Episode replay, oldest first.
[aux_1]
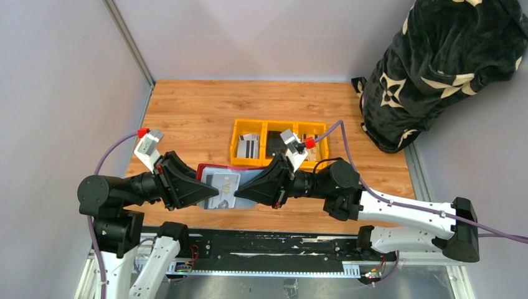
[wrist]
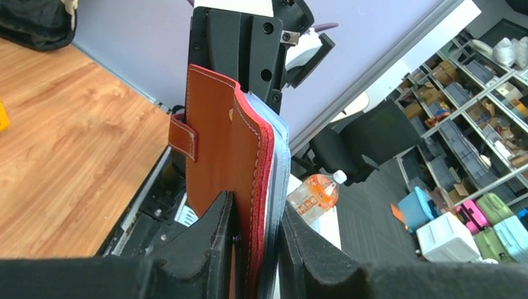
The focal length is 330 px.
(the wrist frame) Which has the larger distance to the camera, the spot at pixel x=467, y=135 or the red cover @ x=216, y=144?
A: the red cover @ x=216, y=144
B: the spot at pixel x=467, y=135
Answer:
B
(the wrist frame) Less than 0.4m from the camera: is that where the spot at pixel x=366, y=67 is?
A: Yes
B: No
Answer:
B
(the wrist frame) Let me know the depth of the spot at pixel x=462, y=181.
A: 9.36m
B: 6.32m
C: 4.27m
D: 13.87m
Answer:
C
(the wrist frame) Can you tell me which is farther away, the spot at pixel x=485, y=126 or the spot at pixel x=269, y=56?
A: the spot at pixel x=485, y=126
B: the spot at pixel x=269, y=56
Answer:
A
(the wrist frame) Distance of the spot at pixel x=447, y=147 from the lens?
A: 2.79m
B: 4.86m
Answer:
B
